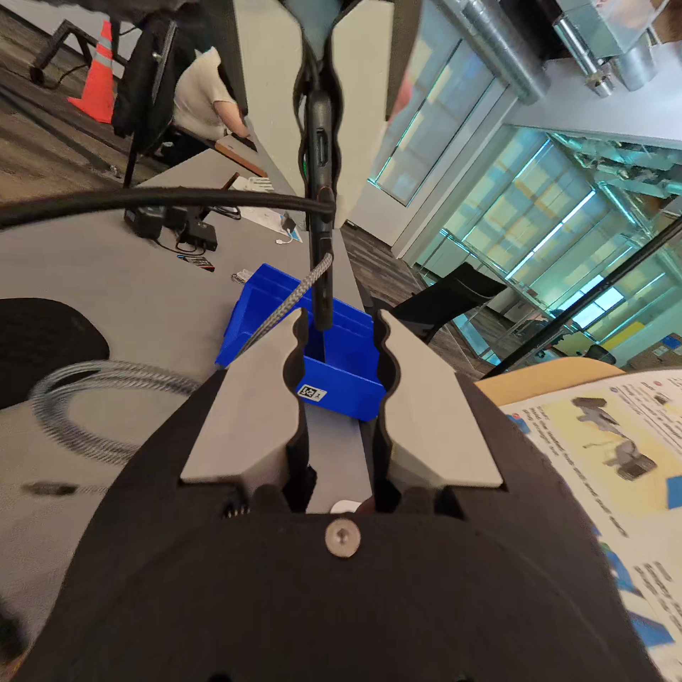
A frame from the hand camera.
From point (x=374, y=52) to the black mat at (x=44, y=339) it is 0.402 m.
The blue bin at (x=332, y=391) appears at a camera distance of 0.451 m.
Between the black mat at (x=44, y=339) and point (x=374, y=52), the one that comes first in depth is point (x=374, y=52).
